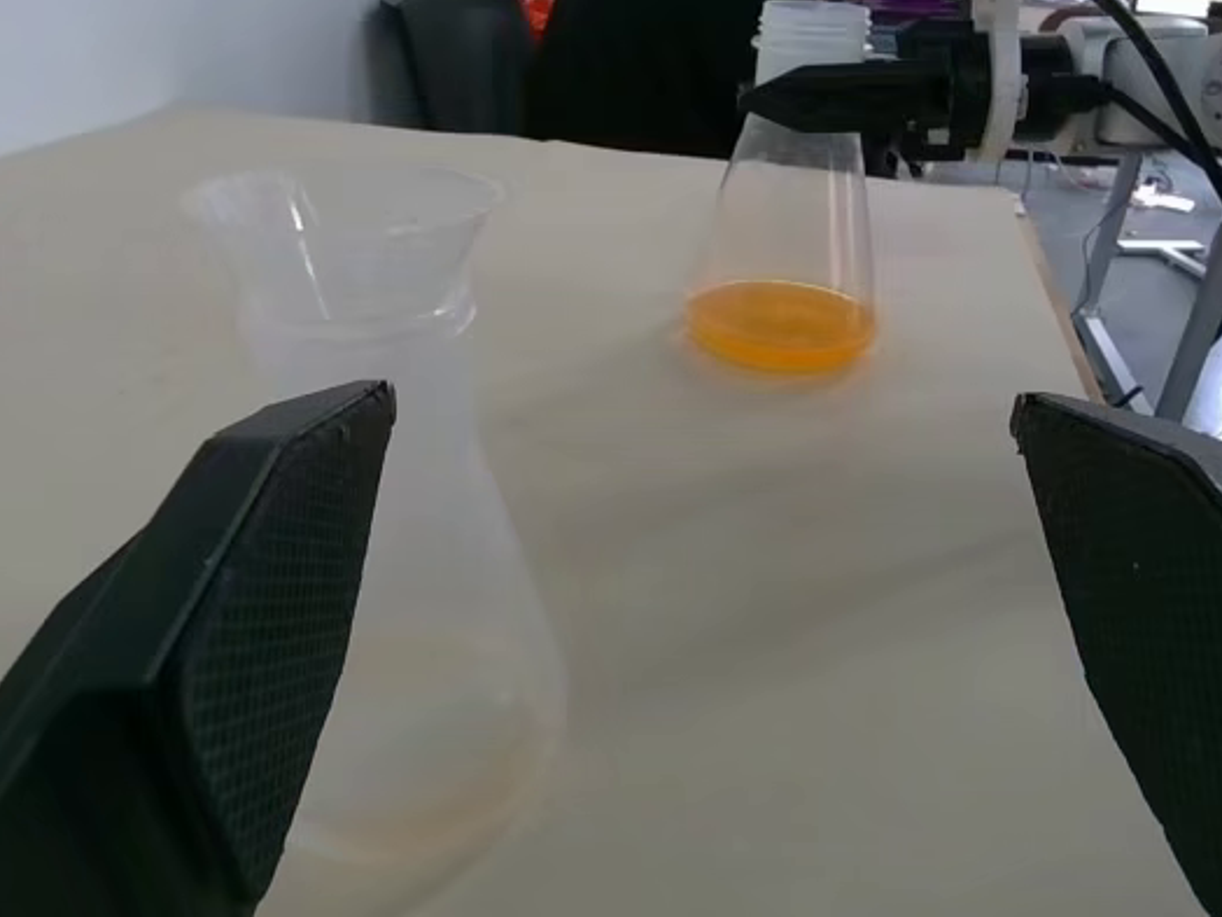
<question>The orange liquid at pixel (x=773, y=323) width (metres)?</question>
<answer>~0.040 metres</answer>
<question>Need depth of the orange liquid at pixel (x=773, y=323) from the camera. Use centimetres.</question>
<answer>~39.6 centimetres</answer>
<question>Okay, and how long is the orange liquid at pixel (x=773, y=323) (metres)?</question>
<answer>~0.083 metres</answer>
